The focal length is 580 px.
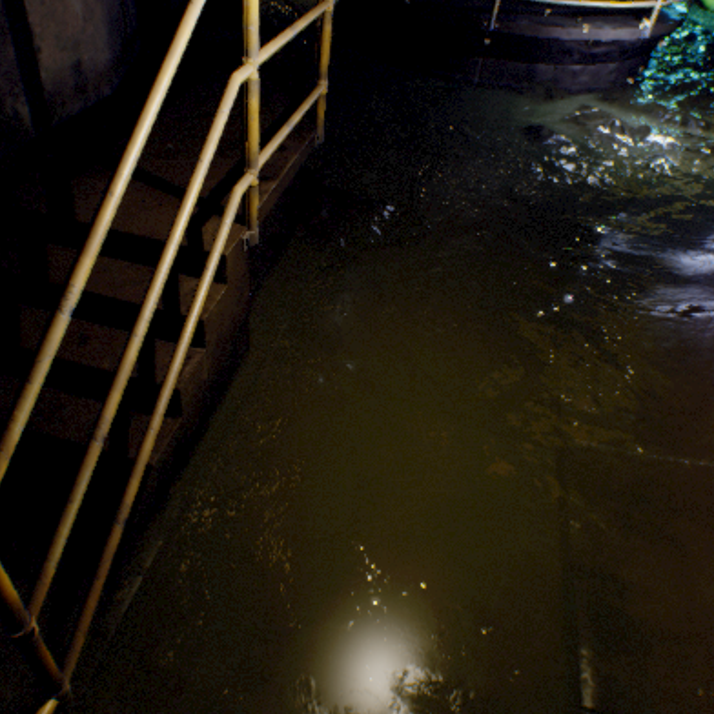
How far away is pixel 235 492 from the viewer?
279 cm

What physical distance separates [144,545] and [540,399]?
2238 mm

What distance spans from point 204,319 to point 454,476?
1470mm

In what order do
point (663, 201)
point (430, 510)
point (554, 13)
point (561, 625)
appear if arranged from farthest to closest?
point (554, 13)
point (663, 201)
point (430, 510)
point (561, 625)

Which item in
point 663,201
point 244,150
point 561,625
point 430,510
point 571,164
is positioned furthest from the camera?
point 571,164

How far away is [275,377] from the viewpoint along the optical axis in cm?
334

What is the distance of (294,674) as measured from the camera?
2293 mm

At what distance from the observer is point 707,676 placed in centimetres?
232

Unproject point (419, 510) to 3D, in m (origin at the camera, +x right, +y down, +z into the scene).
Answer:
(0.29, 0.71, 2.84)

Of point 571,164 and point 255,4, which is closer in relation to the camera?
point 255,4

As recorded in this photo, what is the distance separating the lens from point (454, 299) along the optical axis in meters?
4.04

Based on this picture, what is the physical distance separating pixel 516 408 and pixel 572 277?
1.33 m

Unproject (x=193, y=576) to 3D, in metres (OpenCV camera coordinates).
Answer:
(-0.68, 0.90, 2.50)

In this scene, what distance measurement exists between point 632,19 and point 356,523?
280 inches

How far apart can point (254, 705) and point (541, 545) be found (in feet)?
4.60

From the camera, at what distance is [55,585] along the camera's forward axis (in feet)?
7.21

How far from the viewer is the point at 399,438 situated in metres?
3.13

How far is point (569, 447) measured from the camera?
3062 mm

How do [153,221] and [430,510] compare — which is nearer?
[153,221]

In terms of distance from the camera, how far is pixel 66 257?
2593mm

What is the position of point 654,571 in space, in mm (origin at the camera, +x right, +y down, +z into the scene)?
(1250, 887, 2612)

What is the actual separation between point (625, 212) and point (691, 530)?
3.10 meters

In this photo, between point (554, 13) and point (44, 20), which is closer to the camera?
point (44, 20)
